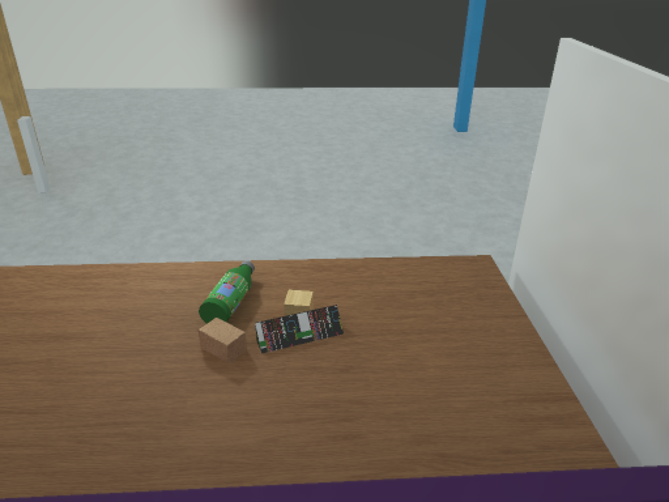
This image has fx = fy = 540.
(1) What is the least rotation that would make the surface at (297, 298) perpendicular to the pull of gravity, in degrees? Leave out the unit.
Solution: 2
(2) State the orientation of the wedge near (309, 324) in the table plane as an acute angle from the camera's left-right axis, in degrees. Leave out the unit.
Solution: 21
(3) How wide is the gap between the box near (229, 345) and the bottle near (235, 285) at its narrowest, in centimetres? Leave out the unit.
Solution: 1.9
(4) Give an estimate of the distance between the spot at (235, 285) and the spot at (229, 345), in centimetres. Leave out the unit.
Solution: 16.1
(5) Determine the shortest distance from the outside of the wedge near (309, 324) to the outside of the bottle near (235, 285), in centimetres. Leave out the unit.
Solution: 6.3
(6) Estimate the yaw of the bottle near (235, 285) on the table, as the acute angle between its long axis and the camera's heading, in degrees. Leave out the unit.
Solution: 14
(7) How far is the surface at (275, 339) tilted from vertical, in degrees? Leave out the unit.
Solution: 43
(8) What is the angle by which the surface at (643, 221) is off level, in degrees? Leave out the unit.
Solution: 90
